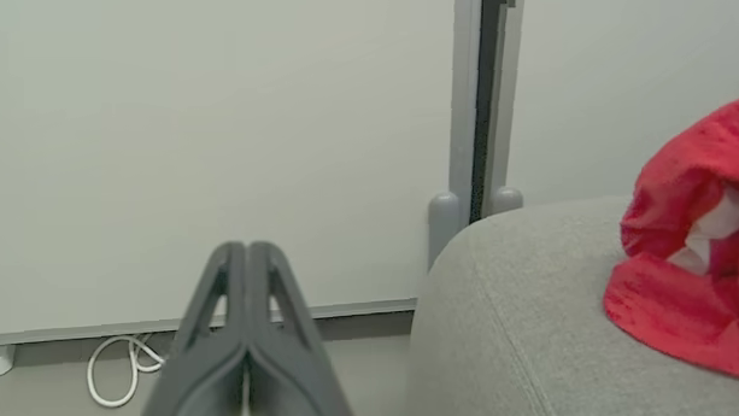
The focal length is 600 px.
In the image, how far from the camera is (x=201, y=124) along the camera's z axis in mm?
710

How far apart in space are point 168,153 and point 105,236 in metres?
0.153

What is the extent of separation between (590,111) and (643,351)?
49.8cm

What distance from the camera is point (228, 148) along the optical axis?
728 millimetres

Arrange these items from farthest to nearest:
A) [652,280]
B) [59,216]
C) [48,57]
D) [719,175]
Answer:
1. [59,216]
2. [48,57]
3. [652,280]
4. [719,175]

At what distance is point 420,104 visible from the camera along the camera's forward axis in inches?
29.33

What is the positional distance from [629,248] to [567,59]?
16.41 inches

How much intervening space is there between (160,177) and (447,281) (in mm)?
415

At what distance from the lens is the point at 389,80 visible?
0.727 metres

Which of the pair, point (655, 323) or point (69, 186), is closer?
point (655, 323)

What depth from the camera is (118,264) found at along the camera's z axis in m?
0.772

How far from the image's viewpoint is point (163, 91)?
2.241 ft

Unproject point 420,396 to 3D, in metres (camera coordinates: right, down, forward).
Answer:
(0.041, 0.162, 0.517)

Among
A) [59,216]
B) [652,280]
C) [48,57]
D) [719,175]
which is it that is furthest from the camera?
[59,216]

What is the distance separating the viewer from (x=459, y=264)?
1.621ft

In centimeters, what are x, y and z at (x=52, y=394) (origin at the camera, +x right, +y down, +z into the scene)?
(-46.0, 27.5, 78.2)

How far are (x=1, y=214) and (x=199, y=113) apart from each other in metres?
0.307

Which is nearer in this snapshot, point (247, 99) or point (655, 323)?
point (655, 323)

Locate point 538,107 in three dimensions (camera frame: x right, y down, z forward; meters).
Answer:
(0.200, -0.121, 0.775)

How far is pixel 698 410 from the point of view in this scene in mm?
303

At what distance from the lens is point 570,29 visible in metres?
0.737

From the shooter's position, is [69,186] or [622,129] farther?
[622,129]

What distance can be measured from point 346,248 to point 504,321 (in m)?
0.428
